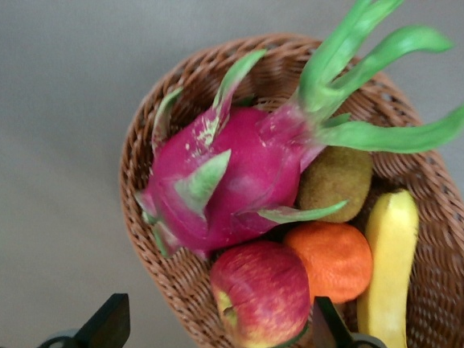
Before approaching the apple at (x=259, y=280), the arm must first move 0.021 metres to the right and 0.007 metres up.
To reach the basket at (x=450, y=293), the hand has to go right.
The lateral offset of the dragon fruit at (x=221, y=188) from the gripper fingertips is 0.001 metres to the left.
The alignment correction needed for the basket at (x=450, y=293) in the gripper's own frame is 0.180 metres to the right and 0.025 metres down.
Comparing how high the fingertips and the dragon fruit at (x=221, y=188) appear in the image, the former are lower.
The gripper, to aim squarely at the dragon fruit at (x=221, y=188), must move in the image up.
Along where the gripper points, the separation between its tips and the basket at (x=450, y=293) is 0.085 metres.
